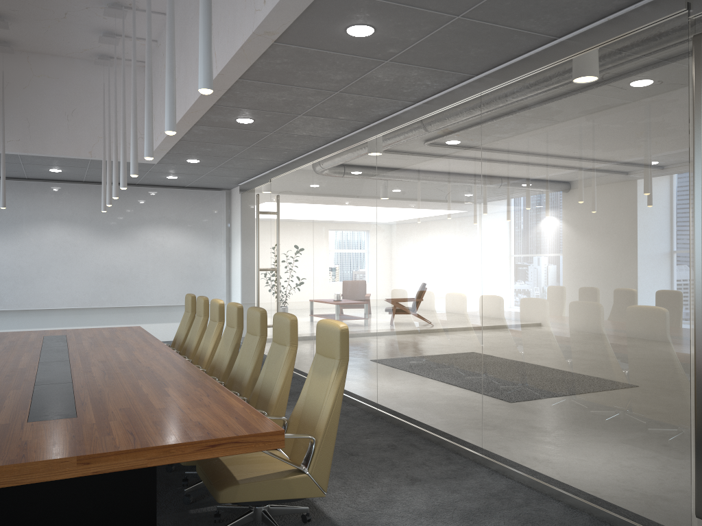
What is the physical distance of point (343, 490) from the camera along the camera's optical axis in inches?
192

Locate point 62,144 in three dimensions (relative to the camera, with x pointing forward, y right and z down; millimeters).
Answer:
(9242, -4393, -1808)

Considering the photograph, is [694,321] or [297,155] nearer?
[694,321]

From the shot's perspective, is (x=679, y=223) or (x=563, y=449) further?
(x=563, y=449)

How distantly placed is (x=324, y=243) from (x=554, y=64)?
4643 mm

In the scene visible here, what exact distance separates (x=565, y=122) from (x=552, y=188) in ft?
1.63

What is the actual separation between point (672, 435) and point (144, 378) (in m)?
3.82

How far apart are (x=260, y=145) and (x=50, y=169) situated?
4.47 m

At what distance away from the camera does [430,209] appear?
20.4 feet

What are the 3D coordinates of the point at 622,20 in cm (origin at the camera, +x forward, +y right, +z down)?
(407, 182, -162)

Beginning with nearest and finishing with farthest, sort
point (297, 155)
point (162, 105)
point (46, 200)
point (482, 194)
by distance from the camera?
point (482, 194) → point (162, 105) → point (297, 155) → point (46, 200)

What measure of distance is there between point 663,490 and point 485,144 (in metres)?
3.05

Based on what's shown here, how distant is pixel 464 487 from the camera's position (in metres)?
4.90

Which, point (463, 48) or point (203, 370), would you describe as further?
point (203, 370)

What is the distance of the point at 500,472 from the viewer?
523 centimetres

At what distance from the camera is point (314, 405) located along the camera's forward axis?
4.29 metres

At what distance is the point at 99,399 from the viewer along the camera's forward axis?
4.11 meters

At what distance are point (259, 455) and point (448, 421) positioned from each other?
228 cm

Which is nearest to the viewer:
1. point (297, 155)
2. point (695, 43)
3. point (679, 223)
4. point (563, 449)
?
point (695, 43)

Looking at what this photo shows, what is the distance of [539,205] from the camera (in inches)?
190

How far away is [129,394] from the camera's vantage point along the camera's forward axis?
14.0 ft

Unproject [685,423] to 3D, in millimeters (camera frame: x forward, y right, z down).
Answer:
(3700, 2038, 978)

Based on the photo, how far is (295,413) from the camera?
448 centimetres
